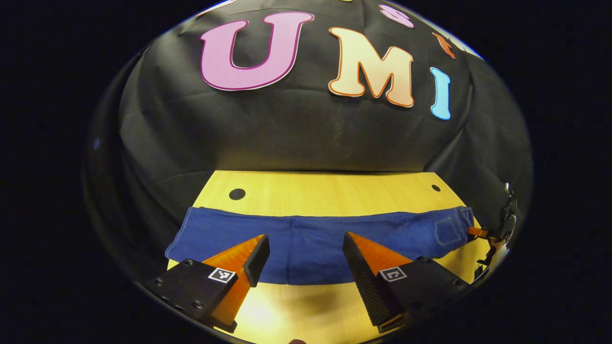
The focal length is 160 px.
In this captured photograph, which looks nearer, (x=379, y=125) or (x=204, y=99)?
(x=204, y=99)

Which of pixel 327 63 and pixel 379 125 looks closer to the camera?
pixel 327 63

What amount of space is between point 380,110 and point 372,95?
26 mm

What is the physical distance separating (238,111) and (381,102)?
0.546ft

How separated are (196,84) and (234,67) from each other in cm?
5.2

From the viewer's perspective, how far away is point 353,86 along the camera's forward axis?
0.131 m

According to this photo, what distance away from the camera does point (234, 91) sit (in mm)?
124

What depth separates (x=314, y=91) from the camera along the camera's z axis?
0.135m

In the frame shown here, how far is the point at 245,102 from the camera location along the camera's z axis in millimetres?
137

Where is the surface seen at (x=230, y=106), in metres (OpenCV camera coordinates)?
(-0.082, -0.086, 0.139)

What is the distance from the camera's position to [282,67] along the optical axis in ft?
0.360

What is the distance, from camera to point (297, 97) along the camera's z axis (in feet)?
0.456

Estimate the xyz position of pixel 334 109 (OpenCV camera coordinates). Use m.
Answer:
(0.033, -0.082, 0.153)

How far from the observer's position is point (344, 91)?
0.445ft

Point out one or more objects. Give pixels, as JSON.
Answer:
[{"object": "wooden table", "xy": [330, 191]}, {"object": "back pocket", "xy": [447, 231]}]

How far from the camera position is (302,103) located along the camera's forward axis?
146 millimetres

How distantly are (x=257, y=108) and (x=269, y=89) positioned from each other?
1.12 inches
